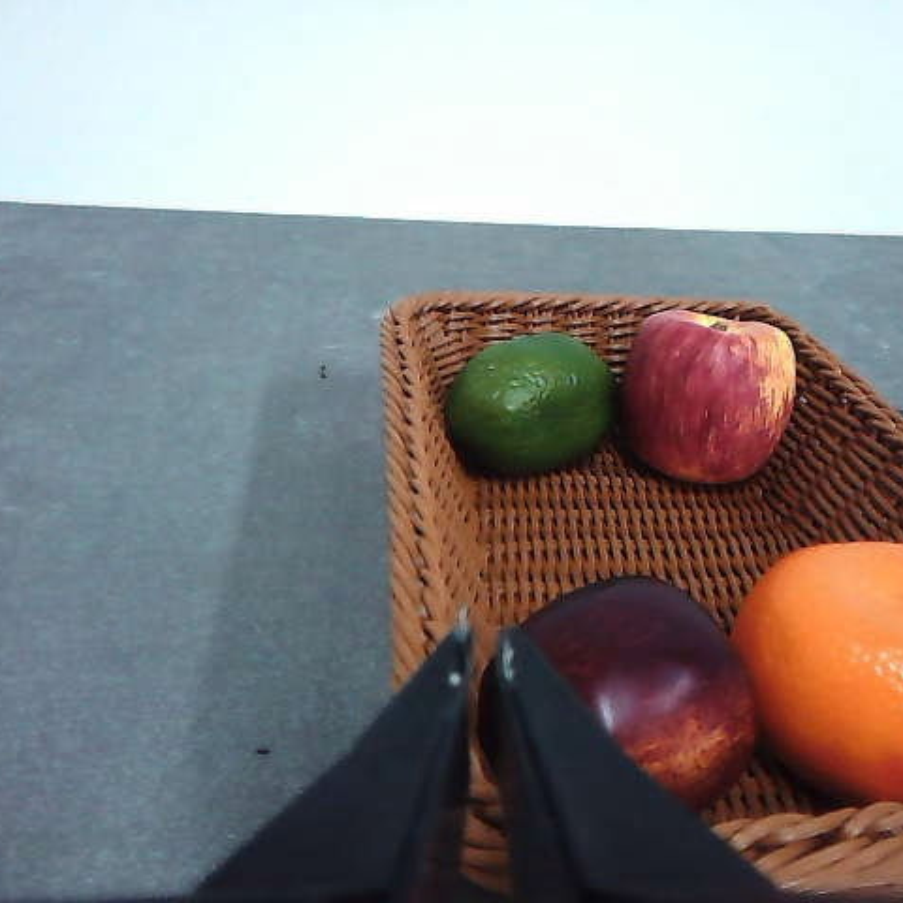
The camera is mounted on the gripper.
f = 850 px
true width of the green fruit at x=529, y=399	0.07 metres.
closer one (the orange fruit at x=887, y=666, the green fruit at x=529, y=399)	The orange fruit.
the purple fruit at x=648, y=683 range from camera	0.20 metres.
